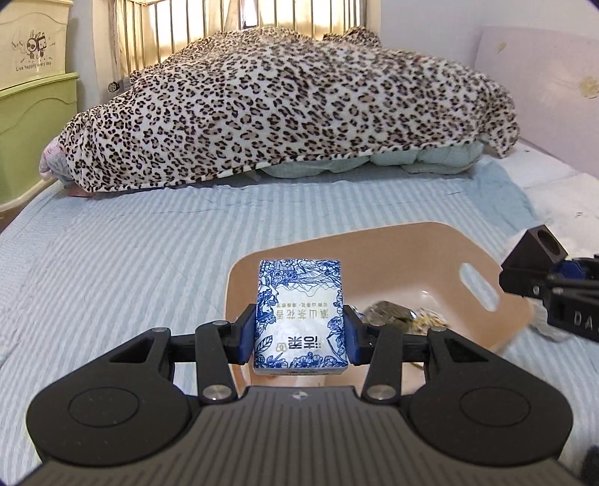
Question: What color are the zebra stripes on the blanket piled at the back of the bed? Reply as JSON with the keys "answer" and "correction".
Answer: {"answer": null, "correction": "The blanket has leopard spots, not zebra stripes."}

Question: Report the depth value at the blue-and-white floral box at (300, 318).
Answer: 132 millimetres

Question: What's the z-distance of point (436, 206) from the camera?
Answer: 601 millimetres

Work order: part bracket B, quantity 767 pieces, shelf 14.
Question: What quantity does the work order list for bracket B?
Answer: The work order lists 767 pieces of bracket B.

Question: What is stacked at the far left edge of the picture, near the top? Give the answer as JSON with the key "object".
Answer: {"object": "storage bins"}

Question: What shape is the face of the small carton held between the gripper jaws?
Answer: Rectangular

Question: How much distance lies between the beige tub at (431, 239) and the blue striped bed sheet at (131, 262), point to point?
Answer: 508 millimetres

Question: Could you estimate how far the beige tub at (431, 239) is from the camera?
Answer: 356 millimetres

